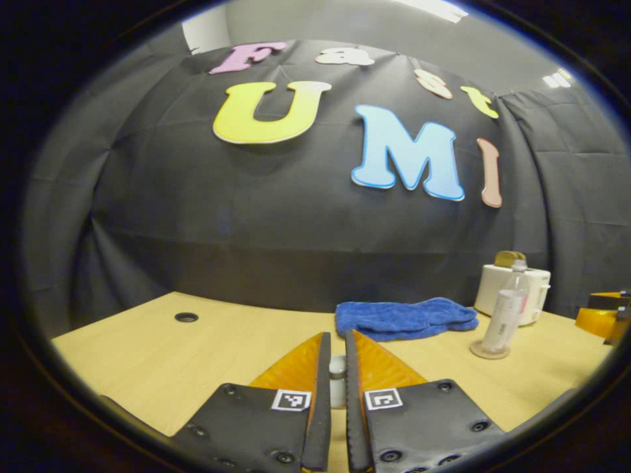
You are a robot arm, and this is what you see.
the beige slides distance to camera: Can't see any beige slides.
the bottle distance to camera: 22cm.
